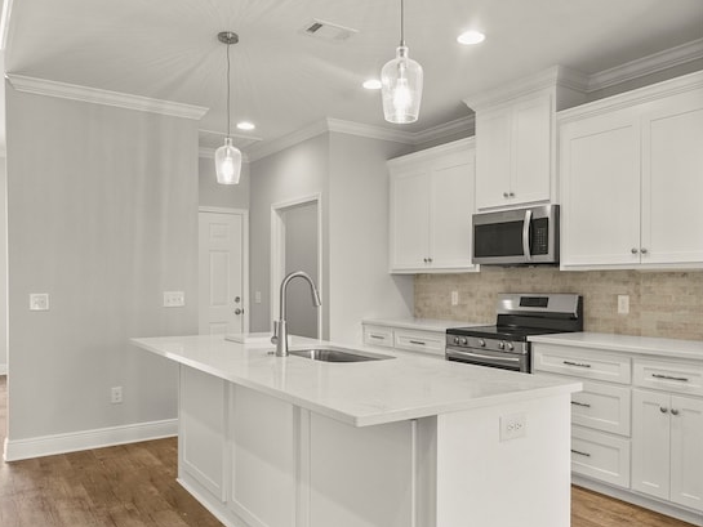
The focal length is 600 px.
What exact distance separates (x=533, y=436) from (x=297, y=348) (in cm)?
144

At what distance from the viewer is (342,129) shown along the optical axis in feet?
17.0

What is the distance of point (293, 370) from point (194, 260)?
2.58 metres

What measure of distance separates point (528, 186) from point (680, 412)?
66.9 inches

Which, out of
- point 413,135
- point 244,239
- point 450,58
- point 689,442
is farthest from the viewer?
point 244,239

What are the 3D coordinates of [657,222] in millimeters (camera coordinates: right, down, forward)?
(1693, -229, 3304)

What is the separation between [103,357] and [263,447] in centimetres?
225

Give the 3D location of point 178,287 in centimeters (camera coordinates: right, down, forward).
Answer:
(-136, 19, 471)

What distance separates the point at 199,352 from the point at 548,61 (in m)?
2.70

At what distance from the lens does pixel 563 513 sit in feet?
7.09

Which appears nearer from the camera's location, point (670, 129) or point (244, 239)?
point (670, 129)

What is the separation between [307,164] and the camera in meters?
5.49

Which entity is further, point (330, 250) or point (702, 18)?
point (330, 250)

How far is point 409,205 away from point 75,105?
8.90 feet

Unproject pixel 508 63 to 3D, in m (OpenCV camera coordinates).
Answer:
(0.98, -1.25, 3.72)

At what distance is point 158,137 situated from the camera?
4.63m

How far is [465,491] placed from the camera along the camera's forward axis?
1.89 m

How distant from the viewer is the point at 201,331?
6.32 m

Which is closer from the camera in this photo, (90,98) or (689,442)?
(689,442)

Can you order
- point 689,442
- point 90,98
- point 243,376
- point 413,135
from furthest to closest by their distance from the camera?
point 413,135
point 90,98
point 689,442
point 243,376

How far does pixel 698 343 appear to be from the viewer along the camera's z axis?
10.6ft

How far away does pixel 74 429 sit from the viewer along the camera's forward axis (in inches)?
168

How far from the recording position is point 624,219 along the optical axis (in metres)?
3.46
